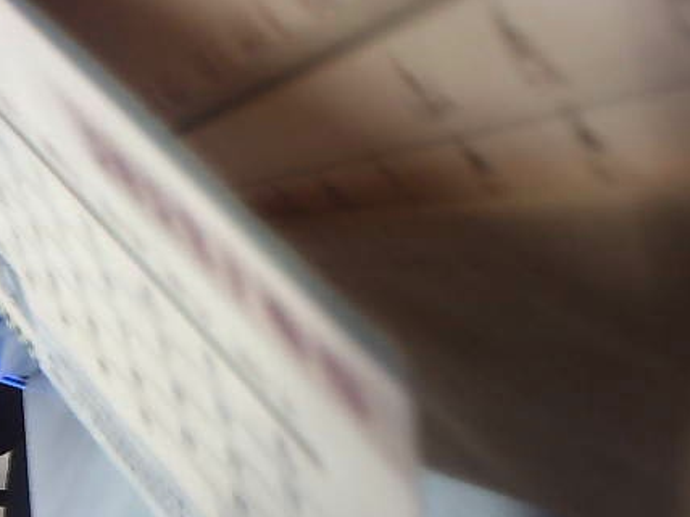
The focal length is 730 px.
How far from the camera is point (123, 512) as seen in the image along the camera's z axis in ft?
1.050

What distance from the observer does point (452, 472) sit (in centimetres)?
16.4

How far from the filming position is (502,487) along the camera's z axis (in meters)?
0.154

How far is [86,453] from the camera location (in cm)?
39.6

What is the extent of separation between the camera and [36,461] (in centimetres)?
47.2
